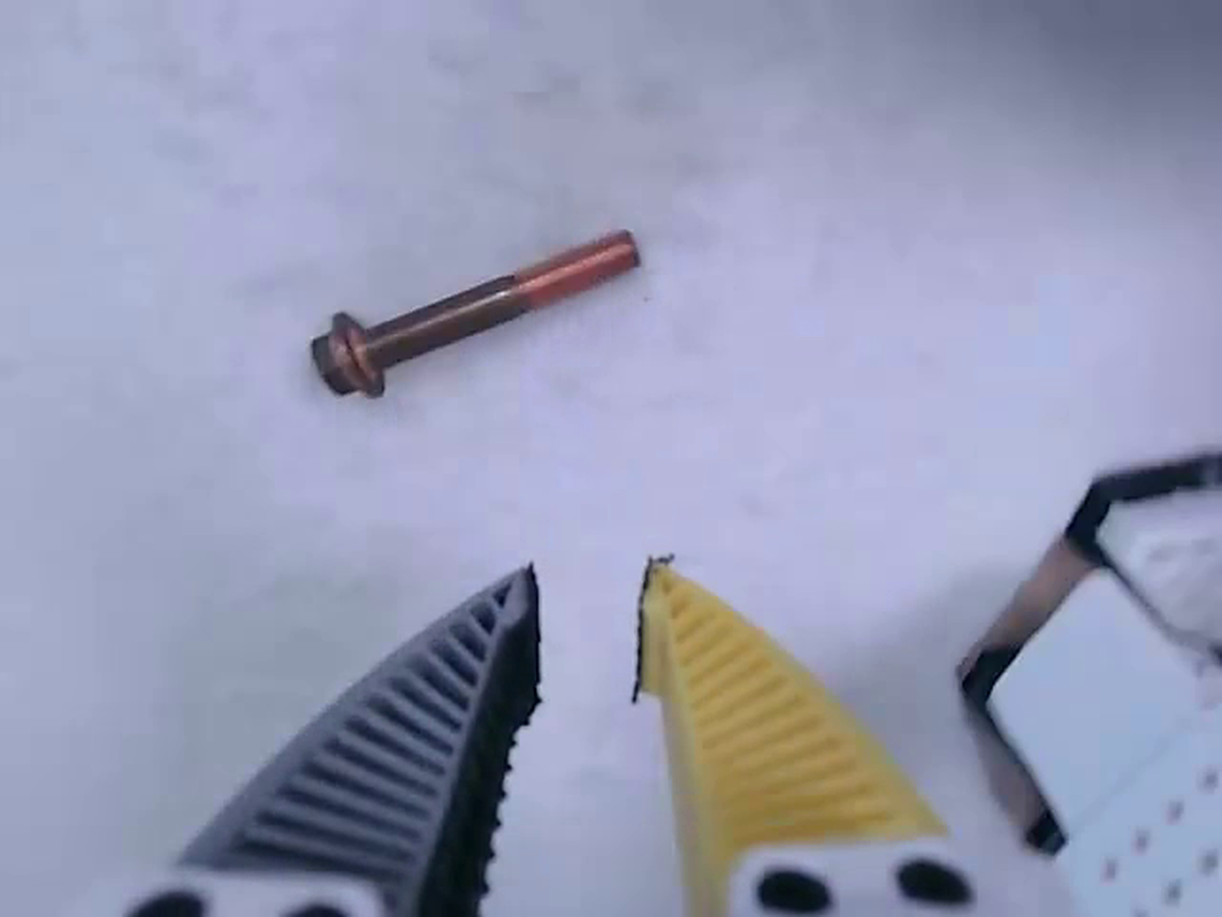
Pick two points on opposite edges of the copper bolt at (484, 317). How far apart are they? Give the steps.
Physical span ≈ 7.3 cm
Edges: (315, 368), (611, 280)
Span in pixels = √((611 - 315)² + (368 - 280)²) = 309 px
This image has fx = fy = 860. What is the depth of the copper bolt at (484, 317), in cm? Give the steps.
Depth = focal length × physical span / span in pixels = 860 × 7.3 / 309 = 20.3 cm
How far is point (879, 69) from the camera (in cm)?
17.9
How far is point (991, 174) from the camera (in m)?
0.187
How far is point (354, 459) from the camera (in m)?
0.217
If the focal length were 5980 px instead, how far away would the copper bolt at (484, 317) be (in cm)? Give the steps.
Depth = focal length × physical span / span in pixels = 5980 × 7.3 / 309 = 141.3 cm
